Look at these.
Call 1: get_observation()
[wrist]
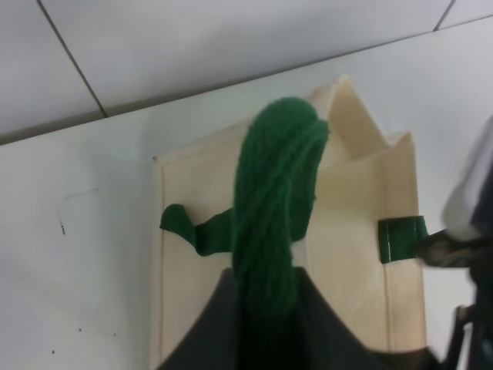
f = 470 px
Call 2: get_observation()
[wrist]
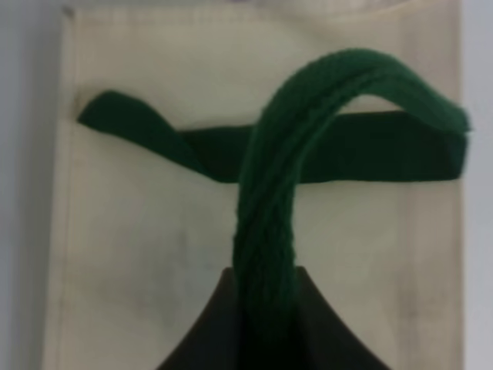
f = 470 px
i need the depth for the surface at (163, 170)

About 31.2 cm

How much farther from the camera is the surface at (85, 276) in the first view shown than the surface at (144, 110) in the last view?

15.6 cm

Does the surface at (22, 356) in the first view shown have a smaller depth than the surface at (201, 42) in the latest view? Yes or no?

No

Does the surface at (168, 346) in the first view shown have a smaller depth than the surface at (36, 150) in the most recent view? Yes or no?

No

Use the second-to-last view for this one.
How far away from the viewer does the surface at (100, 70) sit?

About 45.2 cm

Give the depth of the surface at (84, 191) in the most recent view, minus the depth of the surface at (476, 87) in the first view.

-23.7 cm

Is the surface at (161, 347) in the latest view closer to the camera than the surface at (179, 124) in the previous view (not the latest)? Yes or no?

Yes

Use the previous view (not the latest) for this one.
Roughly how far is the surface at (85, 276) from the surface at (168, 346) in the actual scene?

About 10.9 cm

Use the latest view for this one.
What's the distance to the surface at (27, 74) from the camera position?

About 33.0 cm

